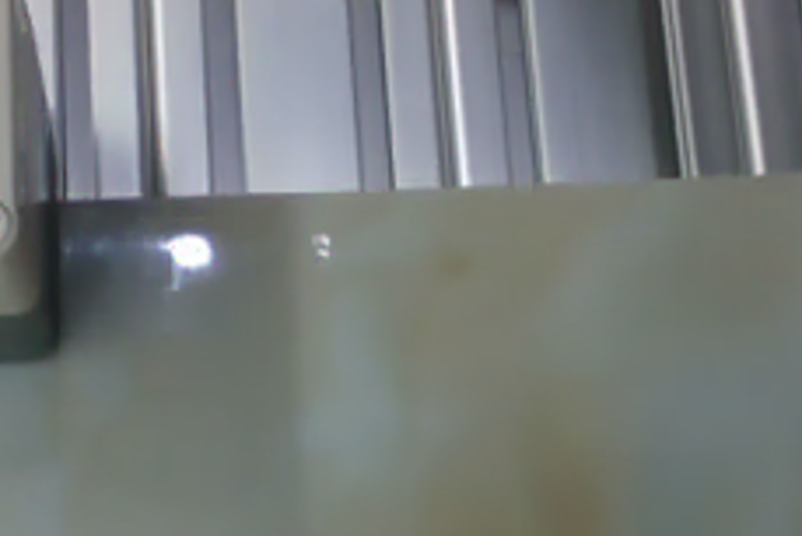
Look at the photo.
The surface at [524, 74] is 0 mm above the work surface.
